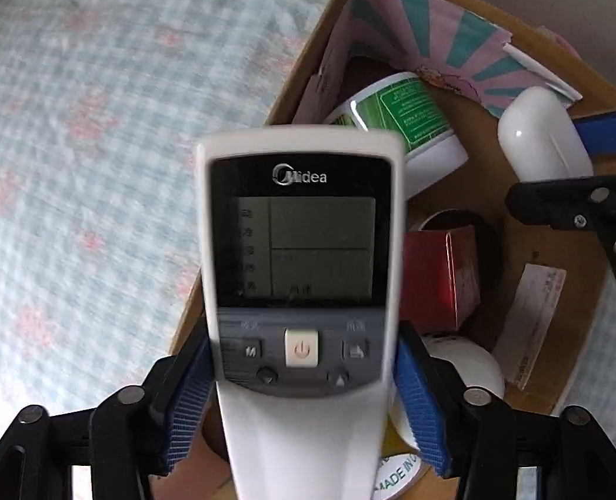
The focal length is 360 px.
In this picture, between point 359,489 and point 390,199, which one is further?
point 359,489

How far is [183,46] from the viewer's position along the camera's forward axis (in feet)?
0.747

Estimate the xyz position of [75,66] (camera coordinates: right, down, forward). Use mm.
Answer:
(-193, -150, 227)

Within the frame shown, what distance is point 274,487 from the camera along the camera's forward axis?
4.41 inches

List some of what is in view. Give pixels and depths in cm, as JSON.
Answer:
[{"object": "white Midea remote control", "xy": [300, 287], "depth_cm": 9.4}]

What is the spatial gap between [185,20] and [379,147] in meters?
0.234

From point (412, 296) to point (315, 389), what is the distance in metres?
0.062

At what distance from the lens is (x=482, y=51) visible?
0.158 metres

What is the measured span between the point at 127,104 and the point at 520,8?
0.466 metres

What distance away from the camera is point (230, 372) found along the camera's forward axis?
0.334ft

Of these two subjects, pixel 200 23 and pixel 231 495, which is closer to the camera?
pixel 231 495

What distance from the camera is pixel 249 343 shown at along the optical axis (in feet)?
0.326

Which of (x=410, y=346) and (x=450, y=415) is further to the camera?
(x=410, y=346)

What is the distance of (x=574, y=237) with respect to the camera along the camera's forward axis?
0.152m

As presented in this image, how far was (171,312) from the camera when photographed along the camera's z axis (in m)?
0.228

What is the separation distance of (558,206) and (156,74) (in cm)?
26.0

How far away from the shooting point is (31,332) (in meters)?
0.226

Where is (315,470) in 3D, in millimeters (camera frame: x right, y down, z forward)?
(2, 76, 109)
